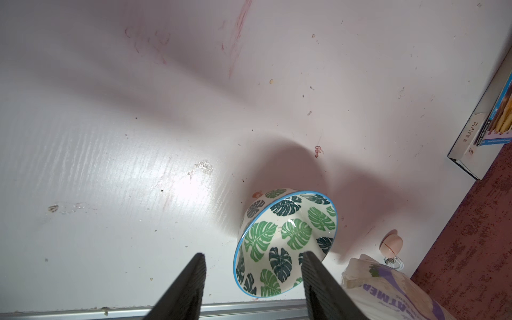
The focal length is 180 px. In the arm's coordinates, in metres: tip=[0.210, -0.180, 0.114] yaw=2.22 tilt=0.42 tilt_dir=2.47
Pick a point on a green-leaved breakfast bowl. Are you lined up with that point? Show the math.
Green-leaved breakfast bowl: at (288, 224)
Where the gripper would land: (213, 176)
Gap right in the image: about 0.087 m
Gap up in the image: about -0.076 m
Image right, in the arm's axes = (cos(yaw), sin(yaw)) = (cos(2.22), sin(2.22)) = (-0.605, 0.797)
Image up, in the arm's axes = (-sin(yaw), cos(yaw)) = (-0.797, -0.605)
Move = gap right * image right + gap up * image up = 0.087 * (-0.605, 0.797) + (-0.076) * (-0.797, -0.605) = (0.008, 0.115) m
Goal = tip + move = (0.210, -0.180) + (0.008, 0.115) = (0.218, -0.065) m
Length of the move = sqrt(0.008^2 + 0.115^2) = 0.115 m
Lined up (within 0.02 m)? 0.115 >= 0.02, so no
